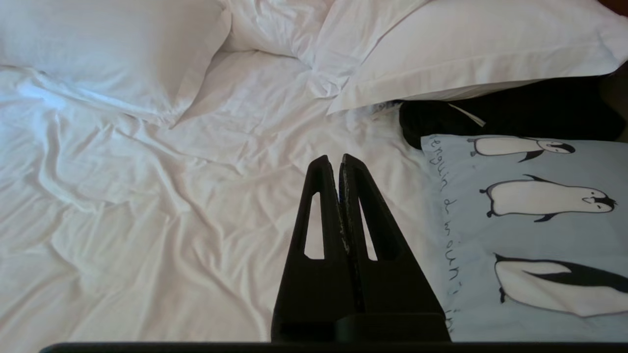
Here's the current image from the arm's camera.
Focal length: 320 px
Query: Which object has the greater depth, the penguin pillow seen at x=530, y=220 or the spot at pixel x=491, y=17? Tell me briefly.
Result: The spot at pixel x=491, y=17, by depth.
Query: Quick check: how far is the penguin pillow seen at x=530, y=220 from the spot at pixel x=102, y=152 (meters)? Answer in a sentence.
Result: I'd say 0.771 m.
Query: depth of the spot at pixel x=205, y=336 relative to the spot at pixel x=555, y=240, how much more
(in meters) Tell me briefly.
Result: Around 0.079 m, I think.
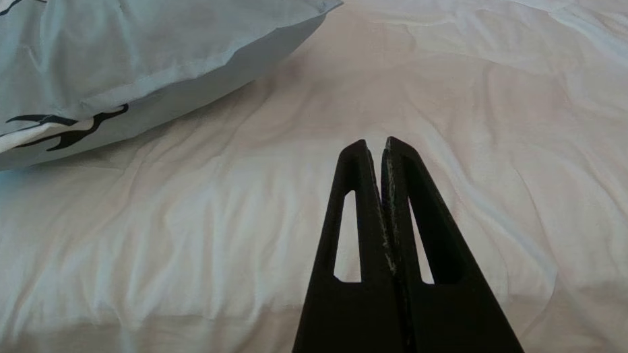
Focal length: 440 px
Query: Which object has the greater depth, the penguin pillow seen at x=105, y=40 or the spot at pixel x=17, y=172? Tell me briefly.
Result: The spot at pixel x=17, y=172, by depth.
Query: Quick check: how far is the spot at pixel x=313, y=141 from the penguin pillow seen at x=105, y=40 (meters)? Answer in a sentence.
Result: I'd say 0.194 m.
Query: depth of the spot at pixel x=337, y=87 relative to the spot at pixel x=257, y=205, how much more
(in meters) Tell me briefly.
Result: Around 0.119 m, I think.
